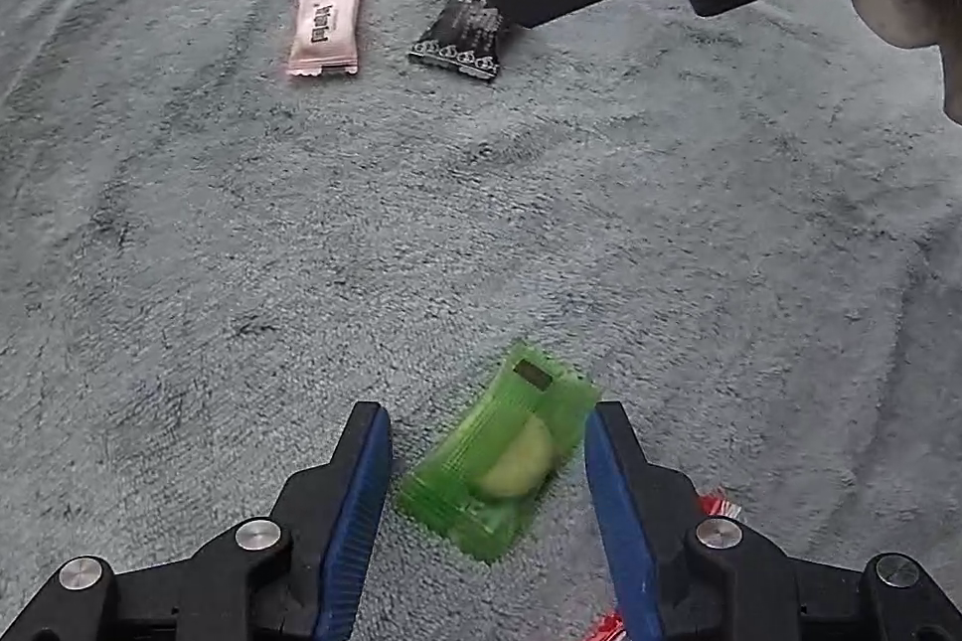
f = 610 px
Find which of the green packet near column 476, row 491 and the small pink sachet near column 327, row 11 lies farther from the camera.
It would be the small pink sachet.

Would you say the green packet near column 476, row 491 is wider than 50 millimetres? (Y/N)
N

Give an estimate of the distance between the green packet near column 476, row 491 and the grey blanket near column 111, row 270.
They're about 10.7 centimetres apart.

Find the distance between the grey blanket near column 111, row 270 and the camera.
Close to 13.8 centimetres.

